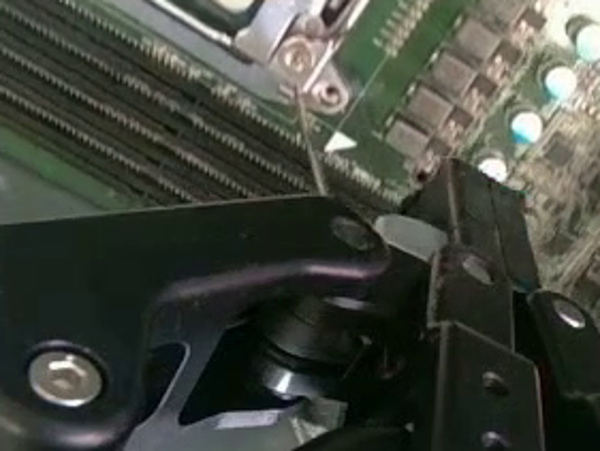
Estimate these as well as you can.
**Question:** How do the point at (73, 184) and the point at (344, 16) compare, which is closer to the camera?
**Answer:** The point at (344, 16).

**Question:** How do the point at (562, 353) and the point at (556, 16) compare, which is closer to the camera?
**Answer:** The point at (562, 353).

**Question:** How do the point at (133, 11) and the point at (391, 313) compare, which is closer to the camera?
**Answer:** The point at (391, 313).

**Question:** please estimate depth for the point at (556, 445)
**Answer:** 3.9 in.

